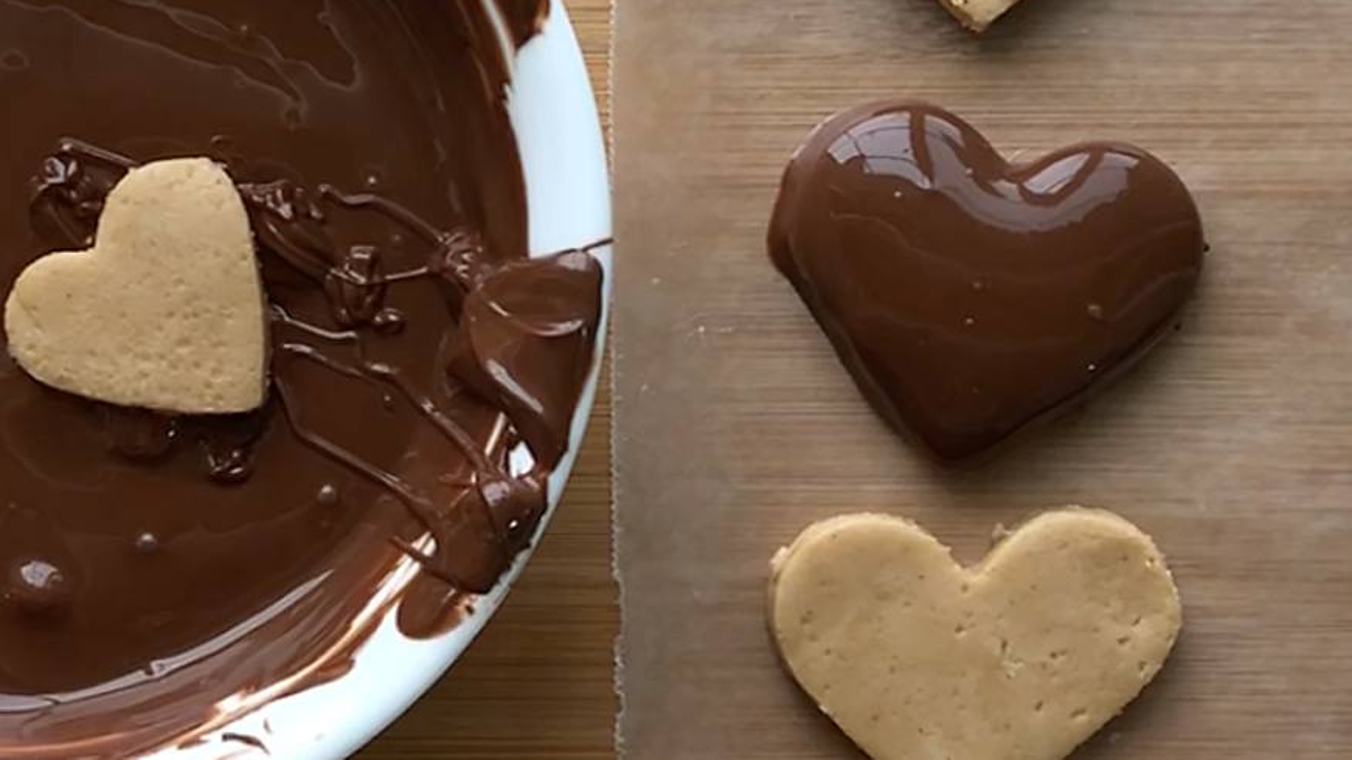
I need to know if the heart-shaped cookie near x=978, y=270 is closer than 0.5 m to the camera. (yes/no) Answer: Yes.
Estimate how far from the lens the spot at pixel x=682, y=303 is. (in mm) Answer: That's 382 mm.
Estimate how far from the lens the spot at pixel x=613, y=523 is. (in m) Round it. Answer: About 0.38 m.
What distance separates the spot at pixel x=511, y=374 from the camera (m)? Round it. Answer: It's about 0.35 m away.
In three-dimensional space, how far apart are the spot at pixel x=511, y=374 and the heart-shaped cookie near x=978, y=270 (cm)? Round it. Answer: 7 cm
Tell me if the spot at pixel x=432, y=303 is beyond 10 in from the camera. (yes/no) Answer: Yes.
